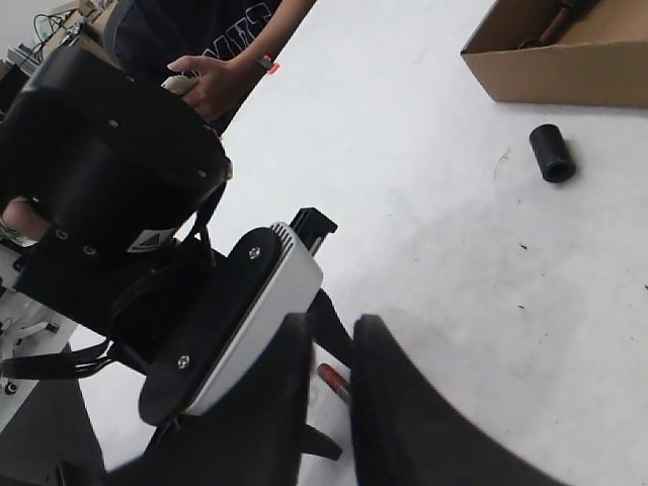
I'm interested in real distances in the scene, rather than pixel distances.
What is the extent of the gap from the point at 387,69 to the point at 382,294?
0.863ft

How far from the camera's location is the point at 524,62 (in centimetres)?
30.9

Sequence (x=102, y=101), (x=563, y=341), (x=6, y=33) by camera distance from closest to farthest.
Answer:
(x=102, y=101) → (x=563, y=341) → (x=6, y=33)

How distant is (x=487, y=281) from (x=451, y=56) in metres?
0.238

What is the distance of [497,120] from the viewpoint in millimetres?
355

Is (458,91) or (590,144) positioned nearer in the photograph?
(590,144)

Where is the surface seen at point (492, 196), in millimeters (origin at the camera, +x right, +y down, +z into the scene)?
(104, -16, 319)

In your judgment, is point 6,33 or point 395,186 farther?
point 6,33

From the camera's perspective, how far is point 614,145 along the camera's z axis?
0.281 metres

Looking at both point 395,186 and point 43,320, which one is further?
point 43,320

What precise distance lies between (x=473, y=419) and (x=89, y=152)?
20.9 centimetres

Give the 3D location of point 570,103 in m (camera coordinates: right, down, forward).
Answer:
(0.153, -0.075, 0.318)

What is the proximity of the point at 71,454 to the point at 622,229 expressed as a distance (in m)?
0.518

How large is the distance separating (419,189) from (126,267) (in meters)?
0.228

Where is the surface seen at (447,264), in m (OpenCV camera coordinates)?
(0.074, 0.027, 0.312)

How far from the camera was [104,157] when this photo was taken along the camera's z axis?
163mm

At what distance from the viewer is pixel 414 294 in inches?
12.46

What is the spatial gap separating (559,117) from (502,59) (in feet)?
0.170

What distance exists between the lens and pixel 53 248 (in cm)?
18.9

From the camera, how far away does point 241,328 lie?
169mm

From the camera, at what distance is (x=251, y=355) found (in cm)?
16.8

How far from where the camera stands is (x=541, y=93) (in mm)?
326

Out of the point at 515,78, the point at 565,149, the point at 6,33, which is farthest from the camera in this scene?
the point at 6,33
